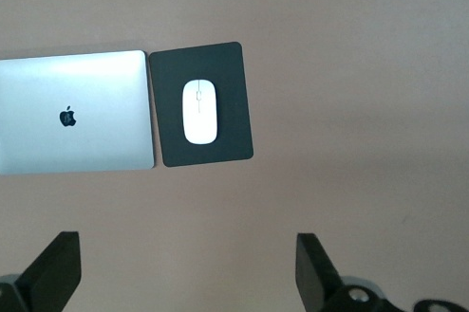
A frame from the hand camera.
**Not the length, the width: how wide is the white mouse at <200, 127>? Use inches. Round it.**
Maybe 2 in.

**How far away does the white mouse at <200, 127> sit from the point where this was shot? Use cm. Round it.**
Its depth is about 63 cm.

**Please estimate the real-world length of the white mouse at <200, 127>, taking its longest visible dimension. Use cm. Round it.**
About 11 cm, I think.

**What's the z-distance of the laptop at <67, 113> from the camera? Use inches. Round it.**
Close to 26 in.

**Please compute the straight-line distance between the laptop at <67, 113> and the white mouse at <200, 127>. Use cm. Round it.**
~24 cm

